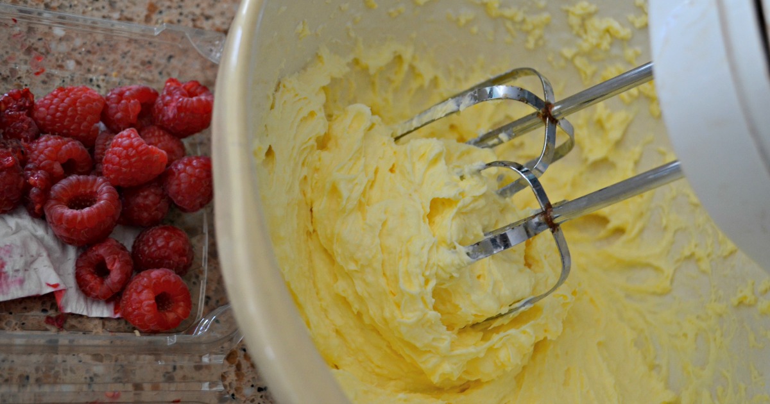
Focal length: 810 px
width (the raspberry seen at (x=82, y=209)) ... 2.2 cm.
dist the raspberry seen at (x=82, y=209) to the beater shaft seen at (x=572, y=210) ... 14.7 cm.
